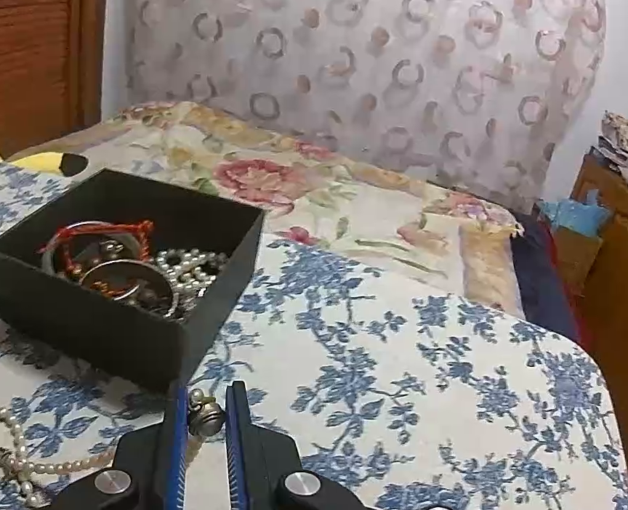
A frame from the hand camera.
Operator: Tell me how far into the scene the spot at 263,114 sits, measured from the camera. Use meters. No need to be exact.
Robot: 2.14
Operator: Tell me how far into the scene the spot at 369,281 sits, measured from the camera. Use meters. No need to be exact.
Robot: 0.35
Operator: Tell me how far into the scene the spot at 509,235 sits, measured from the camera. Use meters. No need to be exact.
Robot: 1.25
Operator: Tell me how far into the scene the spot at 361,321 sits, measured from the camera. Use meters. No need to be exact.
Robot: 0.31
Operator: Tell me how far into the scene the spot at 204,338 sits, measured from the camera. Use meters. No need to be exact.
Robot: 0.24
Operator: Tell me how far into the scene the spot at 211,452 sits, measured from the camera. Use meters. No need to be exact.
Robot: 0.20
